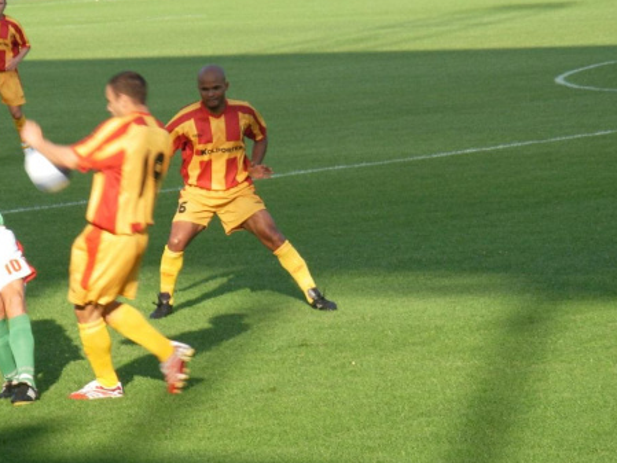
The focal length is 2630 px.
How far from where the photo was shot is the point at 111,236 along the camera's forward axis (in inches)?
498

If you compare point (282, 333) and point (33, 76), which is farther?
point (33, 76)

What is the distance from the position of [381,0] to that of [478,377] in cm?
6153

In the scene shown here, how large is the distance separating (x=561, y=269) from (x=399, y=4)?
2113 inches

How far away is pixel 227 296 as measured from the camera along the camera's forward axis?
57.8 ft

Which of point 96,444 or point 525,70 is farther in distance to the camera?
point 525,70

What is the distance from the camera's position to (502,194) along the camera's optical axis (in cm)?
2319

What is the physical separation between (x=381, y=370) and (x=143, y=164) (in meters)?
2.07

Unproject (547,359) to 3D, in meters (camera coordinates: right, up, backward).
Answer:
(1.27, -0.68, -13.95)

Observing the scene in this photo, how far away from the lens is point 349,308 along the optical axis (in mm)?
16555

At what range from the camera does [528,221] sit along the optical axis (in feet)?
68.5

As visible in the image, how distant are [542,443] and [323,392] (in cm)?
197

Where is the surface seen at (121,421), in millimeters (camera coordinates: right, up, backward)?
(-909, -923, -12802)

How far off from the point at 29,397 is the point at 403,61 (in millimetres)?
33044

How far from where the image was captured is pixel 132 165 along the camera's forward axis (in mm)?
12481

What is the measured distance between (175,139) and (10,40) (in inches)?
549

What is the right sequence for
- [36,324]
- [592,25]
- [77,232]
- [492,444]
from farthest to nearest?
[592,25] → [77,232] → [36,324] → [492,444]

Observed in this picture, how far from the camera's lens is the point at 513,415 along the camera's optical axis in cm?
1228

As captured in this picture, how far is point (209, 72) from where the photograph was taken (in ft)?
53.6

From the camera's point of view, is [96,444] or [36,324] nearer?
[96,444]

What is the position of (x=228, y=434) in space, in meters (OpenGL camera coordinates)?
(-0.37, -0.94, -12.19)

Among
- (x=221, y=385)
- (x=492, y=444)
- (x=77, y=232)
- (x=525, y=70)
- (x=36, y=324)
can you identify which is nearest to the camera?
(x=492, y=444)

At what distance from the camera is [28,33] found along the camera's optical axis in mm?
68317
